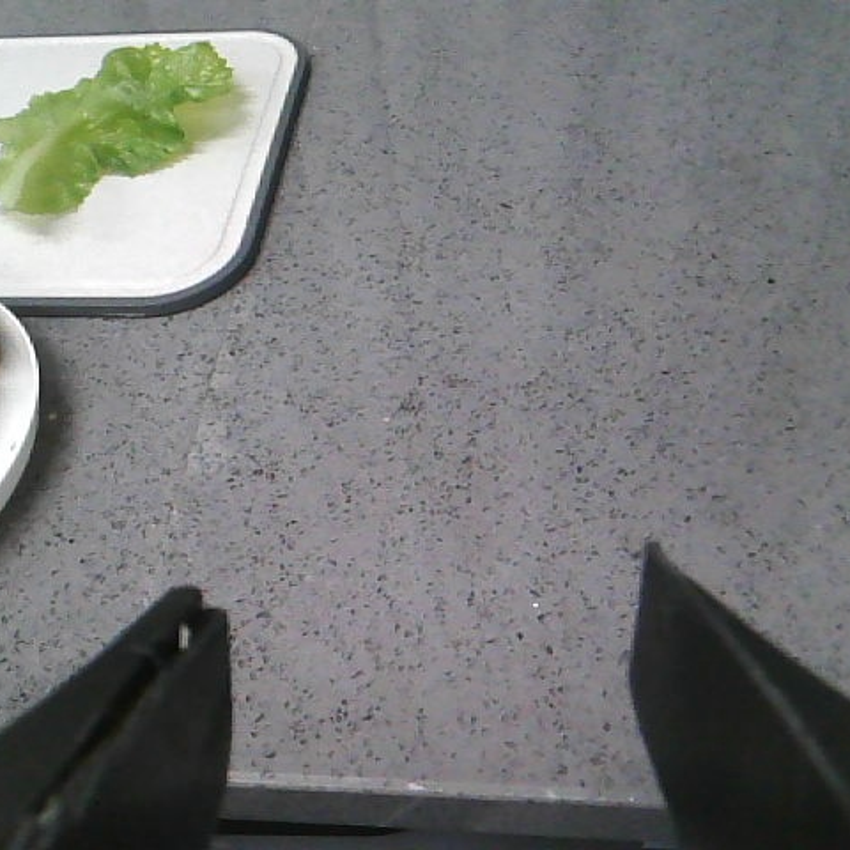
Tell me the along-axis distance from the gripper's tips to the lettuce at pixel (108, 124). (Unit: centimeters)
Close to 37.9 cm.

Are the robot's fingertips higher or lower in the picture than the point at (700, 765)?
The robot's fingertips are higher in the picture.

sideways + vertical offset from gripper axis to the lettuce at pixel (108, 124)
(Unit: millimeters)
Move 162 mm to the left and 47 mm up.

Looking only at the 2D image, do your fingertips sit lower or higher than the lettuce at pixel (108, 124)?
The fingertips are lower in the 2D image.

